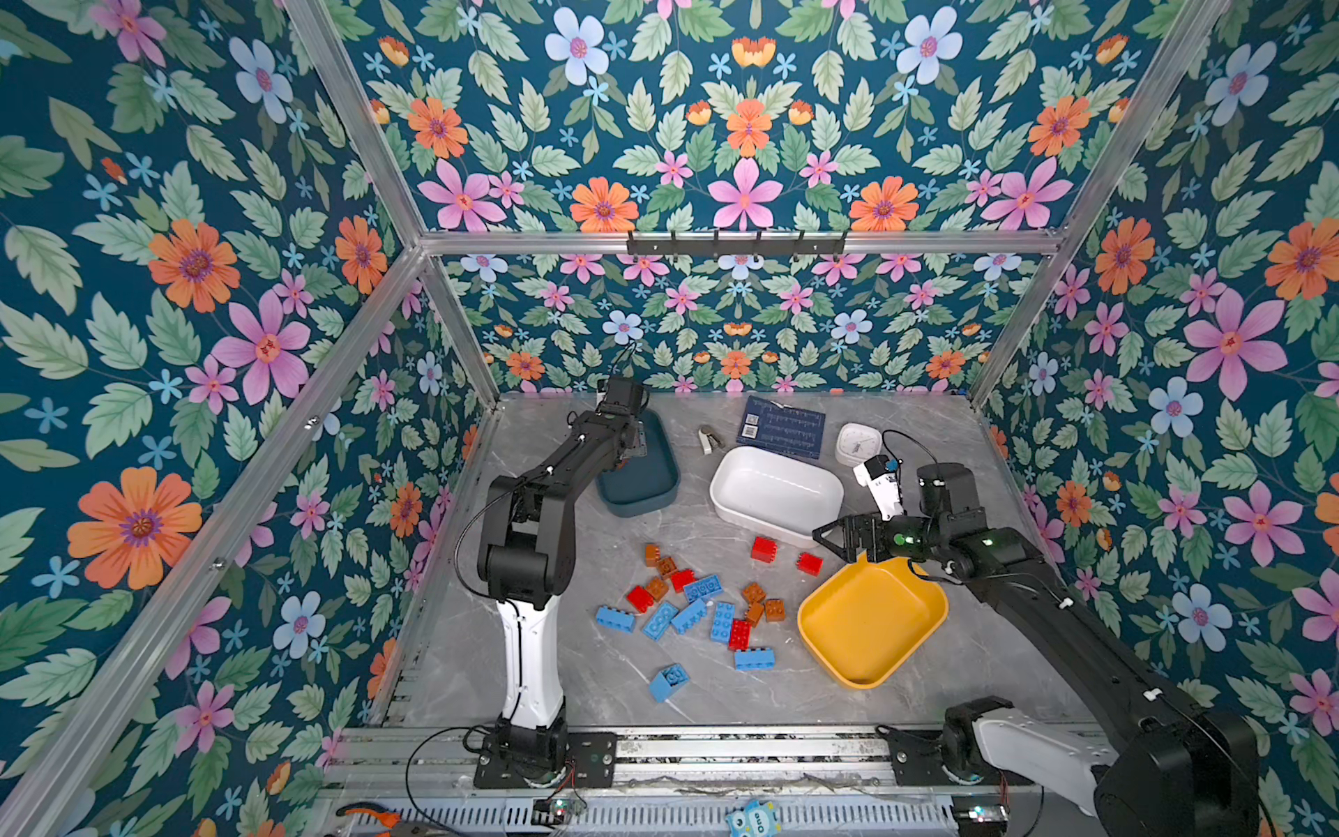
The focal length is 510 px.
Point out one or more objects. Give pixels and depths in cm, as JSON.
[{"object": "small beige metal clip", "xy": [706, 434], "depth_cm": 112.3}, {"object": "dark blue printed card", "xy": [775, 428], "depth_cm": 114.7}]
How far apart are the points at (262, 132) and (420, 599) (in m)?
0.758
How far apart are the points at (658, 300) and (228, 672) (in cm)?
86.6
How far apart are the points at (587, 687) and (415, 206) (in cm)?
88.1
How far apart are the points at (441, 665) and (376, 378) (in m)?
0.493
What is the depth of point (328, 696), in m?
0.756
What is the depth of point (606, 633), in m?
0.874
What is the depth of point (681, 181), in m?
0.874
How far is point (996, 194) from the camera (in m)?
0.895
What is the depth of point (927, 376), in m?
1.218
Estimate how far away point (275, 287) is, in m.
0.667
